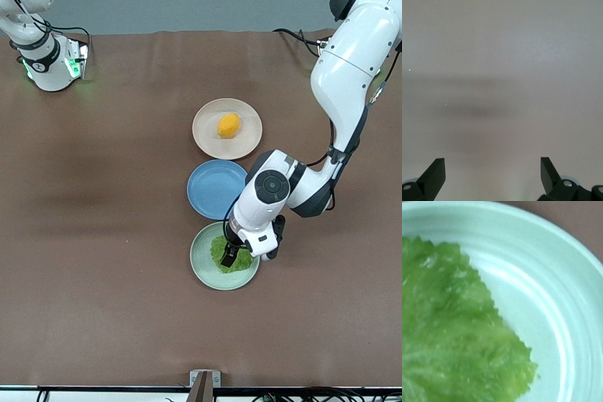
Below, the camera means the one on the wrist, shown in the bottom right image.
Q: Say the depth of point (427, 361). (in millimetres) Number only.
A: 153
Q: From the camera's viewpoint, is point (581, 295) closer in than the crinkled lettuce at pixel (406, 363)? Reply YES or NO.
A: NO.
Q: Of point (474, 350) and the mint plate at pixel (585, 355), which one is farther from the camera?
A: mint plate at pixel (585, 355)
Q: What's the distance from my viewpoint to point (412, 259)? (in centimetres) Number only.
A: 15.8
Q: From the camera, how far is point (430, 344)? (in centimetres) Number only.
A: 15.4
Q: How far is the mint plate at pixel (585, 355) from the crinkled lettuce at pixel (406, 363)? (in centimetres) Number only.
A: 10.0
